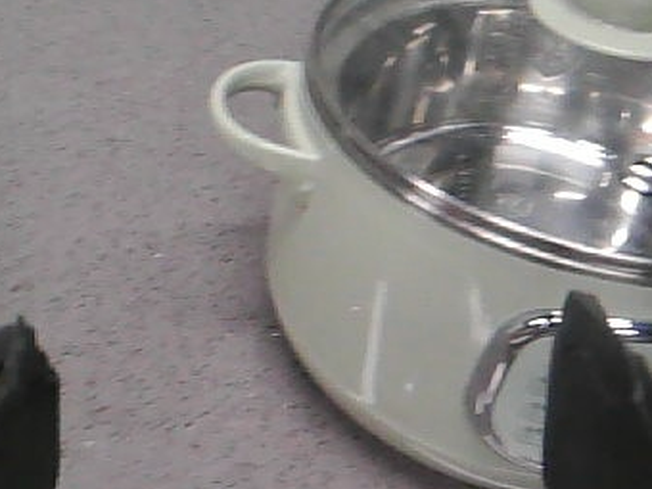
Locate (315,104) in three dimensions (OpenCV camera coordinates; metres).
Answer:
(-0.004, -0.053, 0.353)

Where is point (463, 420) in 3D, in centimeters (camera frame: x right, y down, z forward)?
(4.9, 6.3, 34.4)

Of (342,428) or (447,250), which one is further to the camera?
(342,428)

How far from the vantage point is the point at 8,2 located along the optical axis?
65.9cm

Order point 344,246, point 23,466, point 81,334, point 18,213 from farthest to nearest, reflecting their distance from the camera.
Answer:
1. point 18,213
2. point 81,334
3. point 344,246
4. point 23,466

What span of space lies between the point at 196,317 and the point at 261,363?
0.041m

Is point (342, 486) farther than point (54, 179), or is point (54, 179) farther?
point (54, 179)

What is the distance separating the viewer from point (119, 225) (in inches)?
19.35

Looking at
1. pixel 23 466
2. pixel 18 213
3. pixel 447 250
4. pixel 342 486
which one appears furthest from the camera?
pixel 18 213

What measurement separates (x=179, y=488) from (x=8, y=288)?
13.9 centimetres

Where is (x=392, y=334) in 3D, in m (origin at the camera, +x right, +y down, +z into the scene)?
(0.024, 0.033, 0.343)

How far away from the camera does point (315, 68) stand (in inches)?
14.23

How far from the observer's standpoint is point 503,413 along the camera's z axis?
1.083 feet

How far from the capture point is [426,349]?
33.6cm

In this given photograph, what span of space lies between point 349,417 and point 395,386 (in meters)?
0.065

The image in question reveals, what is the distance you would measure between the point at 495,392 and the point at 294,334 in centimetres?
10.0

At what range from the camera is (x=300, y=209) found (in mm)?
370

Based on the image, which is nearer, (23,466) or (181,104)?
(23,466)

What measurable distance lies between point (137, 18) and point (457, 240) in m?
0.428

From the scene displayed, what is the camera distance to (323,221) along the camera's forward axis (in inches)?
13.96

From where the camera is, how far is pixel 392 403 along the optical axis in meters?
0.359

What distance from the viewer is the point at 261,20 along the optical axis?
0.680m

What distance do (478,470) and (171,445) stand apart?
4.90 inches
